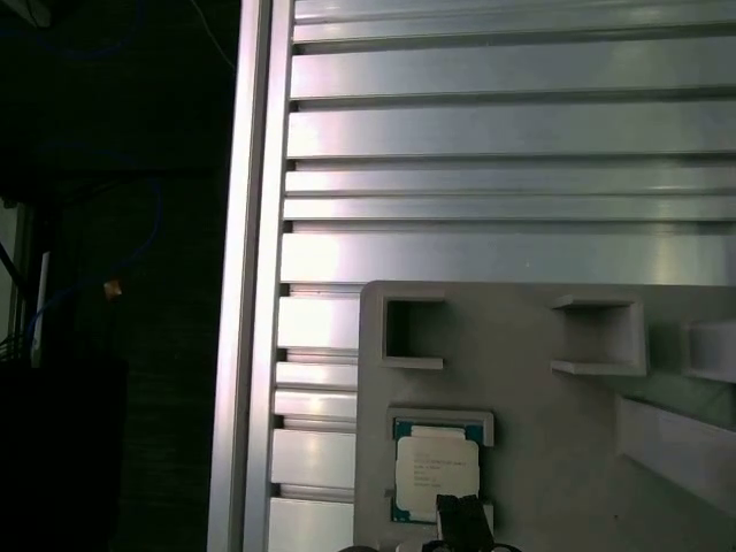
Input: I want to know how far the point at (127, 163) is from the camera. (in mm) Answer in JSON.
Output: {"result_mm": 1192}
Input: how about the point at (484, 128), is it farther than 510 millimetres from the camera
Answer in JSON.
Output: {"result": false}
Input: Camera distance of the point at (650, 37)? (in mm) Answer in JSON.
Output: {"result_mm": 267}
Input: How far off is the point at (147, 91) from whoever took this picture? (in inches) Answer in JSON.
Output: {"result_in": 47.6}
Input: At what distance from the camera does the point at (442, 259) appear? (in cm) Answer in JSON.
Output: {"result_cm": 26.7}
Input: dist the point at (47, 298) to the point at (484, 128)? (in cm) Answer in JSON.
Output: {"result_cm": 128.4}
